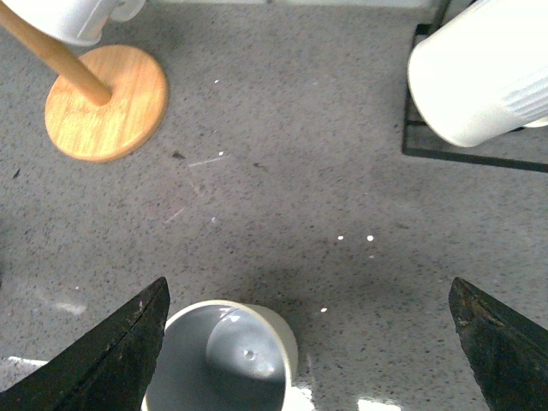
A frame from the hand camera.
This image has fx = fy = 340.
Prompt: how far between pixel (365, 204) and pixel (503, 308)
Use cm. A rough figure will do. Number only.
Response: 21

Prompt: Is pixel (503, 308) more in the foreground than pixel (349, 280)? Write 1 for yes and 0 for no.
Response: 1

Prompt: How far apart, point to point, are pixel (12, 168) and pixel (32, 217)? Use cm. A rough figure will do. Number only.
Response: 6

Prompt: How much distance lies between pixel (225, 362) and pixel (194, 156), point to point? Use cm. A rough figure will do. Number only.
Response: 18

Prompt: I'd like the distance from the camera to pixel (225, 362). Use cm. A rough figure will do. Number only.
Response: 26

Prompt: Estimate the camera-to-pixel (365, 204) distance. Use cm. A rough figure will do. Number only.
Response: 29

